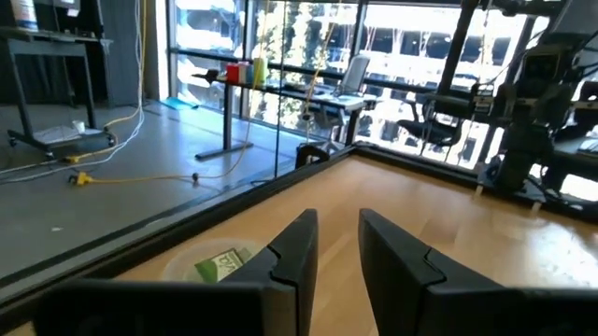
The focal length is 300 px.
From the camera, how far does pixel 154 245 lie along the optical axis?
35.4cm

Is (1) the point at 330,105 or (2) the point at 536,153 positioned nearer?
(2) the point at 536,153

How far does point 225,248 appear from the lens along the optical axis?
11.80 inches

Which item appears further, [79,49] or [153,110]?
[153,110]

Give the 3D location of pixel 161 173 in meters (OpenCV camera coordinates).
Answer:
(-1.163, 0.018, 2.490)

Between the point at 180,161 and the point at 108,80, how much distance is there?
74.87 inches

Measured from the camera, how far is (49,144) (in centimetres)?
242.0

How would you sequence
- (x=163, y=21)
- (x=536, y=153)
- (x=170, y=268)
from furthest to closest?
(x=163, y=21) > (x=536, y=153) > (x=170, y=268)

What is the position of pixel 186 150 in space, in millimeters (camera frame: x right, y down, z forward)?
(-1165, -204, 3045)

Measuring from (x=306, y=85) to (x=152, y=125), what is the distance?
7.273 feet

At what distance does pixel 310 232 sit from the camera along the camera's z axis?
84mm

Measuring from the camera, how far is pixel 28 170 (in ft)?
7.412

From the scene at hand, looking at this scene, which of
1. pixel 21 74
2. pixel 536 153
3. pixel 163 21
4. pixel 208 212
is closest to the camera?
pixel 208 212

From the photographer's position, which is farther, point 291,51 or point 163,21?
point 163,21

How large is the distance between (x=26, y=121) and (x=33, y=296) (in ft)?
10.144

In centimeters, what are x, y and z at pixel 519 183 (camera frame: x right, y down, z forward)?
(46.3, 2.7, 63.5)

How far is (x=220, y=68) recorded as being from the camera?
416.8 centimetres

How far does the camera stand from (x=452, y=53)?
1.169 metres

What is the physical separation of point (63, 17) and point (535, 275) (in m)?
3.803

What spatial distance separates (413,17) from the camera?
9.977 ft

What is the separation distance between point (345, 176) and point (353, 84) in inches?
98.32

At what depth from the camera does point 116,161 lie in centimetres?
259.0

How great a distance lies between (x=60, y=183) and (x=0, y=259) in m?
0.845
